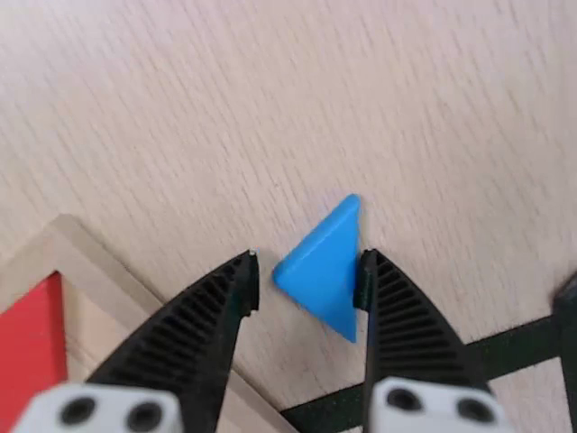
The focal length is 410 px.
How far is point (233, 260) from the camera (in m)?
0.118
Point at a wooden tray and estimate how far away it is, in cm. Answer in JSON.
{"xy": [86, 251], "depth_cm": 12.0}
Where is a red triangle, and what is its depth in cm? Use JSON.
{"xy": [32, 339], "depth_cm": 12.4}
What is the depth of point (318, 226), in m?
0.125
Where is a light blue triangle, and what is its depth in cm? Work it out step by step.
Location: (323, 266)
Edges: (276, 265), (355, 268)
Apparent size = sqrt((355 - 276)^2 + (268 - 265)^2) = 79 px
Physical size ≈ 2.5 cm
Depth = focal length * physical size / apparent size = 410 * 2.5 / 79 = 13.0 cm
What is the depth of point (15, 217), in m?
0.119
